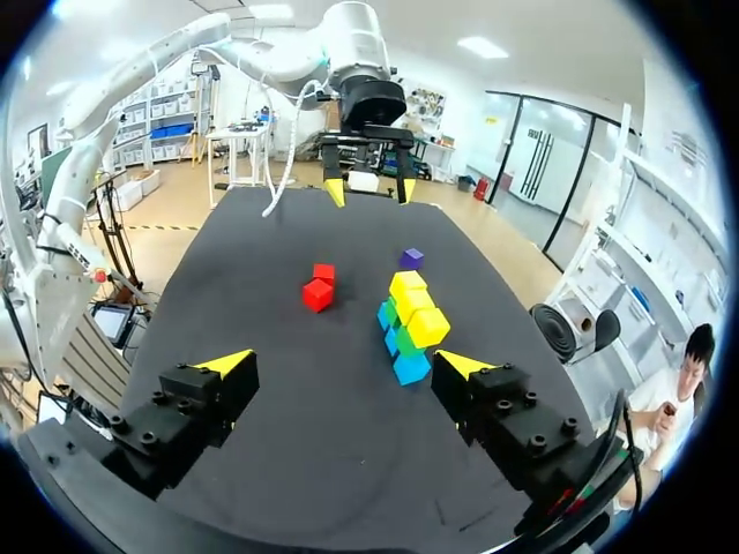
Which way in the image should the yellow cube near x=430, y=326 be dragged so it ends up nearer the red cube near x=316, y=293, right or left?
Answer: left
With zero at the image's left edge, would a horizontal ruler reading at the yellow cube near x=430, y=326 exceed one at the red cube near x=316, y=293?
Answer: yes
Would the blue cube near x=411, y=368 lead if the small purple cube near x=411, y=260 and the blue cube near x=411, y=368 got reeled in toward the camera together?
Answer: yes
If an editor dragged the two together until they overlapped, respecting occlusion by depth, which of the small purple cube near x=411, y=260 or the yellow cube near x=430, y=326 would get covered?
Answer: the small purple cube
